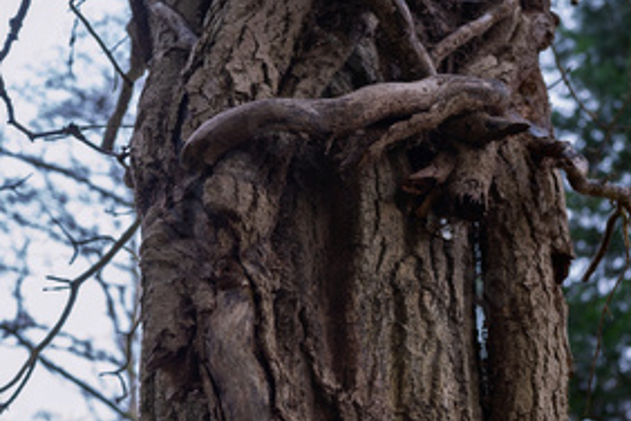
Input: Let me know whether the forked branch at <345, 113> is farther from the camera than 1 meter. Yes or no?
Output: yes
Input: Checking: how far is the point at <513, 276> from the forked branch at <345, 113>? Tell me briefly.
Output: It's about 0.49 meters.
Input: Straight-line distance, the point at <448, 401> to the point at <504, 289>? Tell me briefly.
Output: The distance is about 0.34 meters.
